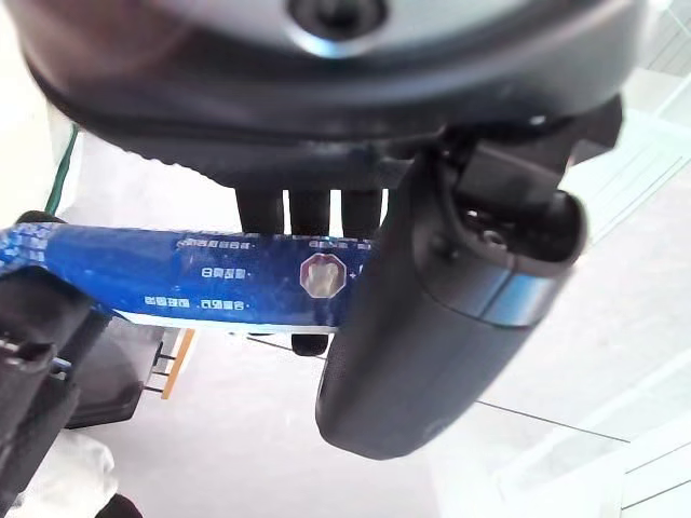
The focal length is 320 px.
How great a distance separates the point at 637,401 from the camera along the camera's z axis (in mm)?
889

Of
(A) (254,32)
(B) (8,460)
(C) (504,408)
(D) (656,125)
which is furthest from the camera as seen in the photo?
(C) (504,408)

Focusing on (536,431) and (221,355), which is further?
(536,431)

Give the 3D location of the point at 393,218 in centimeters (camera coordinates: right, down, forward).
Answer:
(0.9, -0.9, 6.0)

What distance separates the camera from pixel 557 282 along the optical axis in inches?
1.88

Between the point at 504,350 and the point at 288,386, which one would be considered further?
the point at 288,386

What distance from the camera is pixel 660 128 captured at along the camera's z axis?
52.0cm

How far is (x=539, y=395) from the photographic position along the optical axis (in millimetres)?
871

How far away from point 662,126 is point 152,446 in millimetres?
1408

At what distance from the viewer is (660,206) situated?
584mm

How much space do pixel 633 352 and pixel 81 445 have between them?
52.03 inches

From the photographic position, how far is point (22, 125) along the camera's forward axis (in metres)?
0.36

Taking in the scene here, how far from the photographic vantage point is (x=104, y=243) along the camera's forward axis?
10.6 centimetres

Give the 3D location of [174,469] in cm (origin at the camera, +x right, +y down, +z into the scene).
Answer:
(-55.5, 64.5, 104.9)

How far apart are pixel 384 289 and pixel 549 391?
3.305ft

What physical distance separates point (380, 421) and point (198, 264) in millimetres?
71

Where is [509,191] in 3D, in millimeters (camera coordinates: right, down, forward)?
(25, -12, 51)

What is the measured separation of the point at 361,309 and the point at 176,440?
1146 mm

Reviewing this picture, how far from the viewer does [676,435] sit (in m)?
0.86

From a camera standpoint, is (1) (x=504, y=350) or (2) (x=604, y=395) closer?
(1) (x=504, y=350)

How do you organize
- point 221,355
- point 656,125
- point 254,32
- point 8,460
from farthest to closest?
point 221,355, point 656,125, point 8,460, point 254,32

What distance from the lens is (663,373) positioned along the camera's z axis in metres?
0.83

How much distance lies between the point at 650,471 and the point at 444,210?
1.30m
